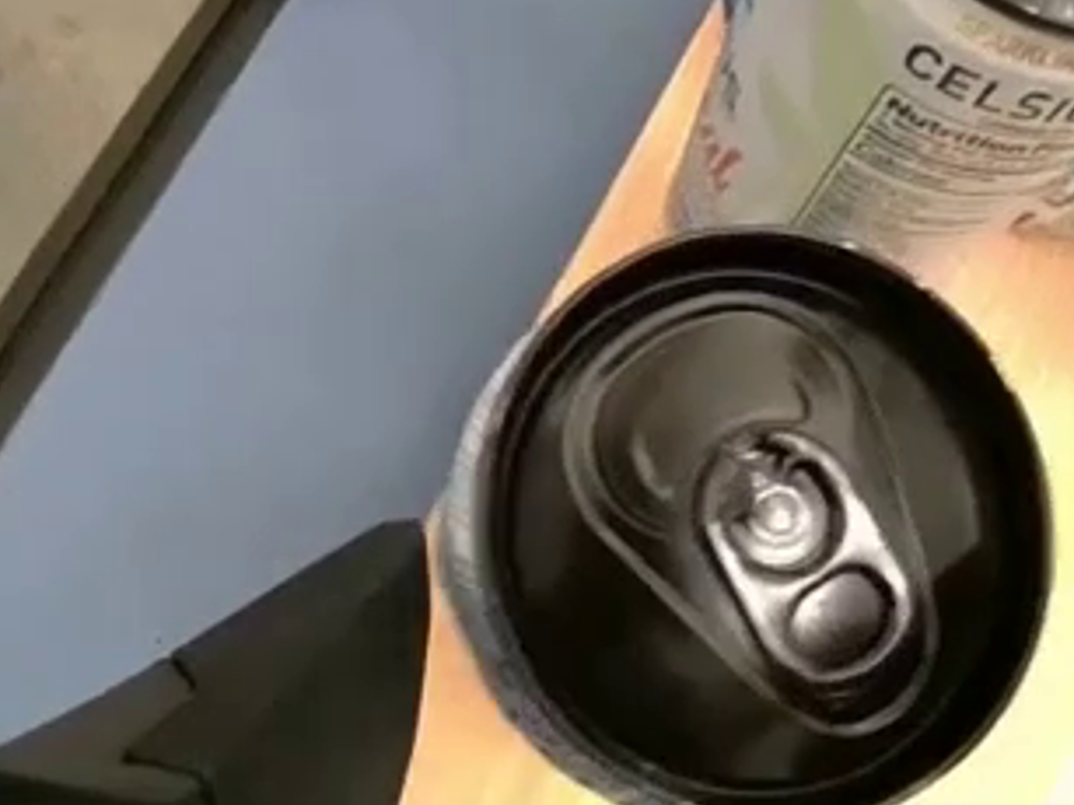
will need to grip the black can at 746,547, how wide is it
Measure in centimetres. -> roughly 5.5 cm
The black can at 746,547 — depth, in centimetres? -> roughly 10.5 cm
